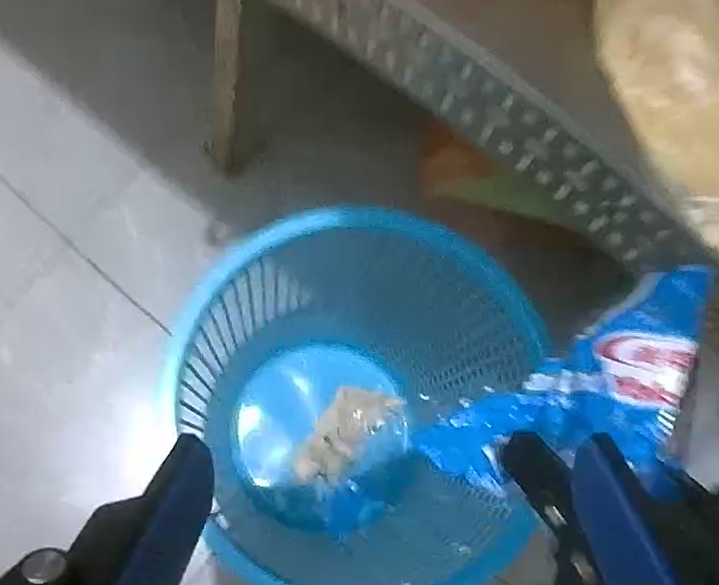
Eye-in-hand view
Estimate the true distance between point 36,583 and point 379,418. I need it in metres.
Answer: 0.476 metres
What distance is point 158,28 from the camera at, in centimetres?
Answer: 65.2 centimetres
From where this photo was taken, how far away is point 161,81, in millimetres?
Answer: 632 millimetres
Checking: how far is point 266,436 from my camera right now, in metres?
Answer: 0.514 metres
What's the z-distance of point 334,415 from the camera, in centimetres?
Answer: 52.8 centimetres
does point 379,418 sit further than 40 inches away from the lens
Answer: no
